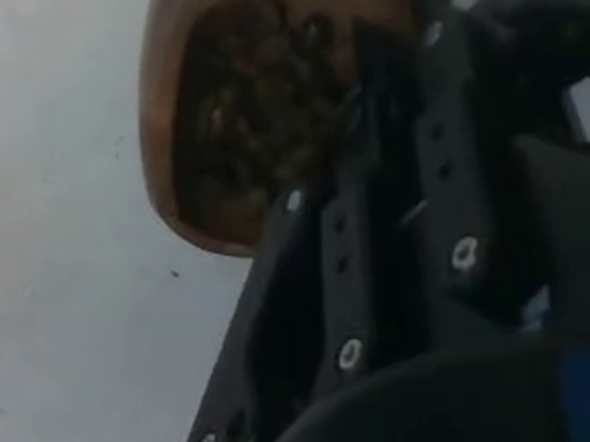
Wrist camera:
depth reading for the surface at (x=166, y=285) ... 456 millimeters
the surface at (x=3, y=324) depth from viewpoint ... 486 millimeters
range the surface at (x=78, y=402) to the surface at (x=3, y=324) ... 52 millimeters
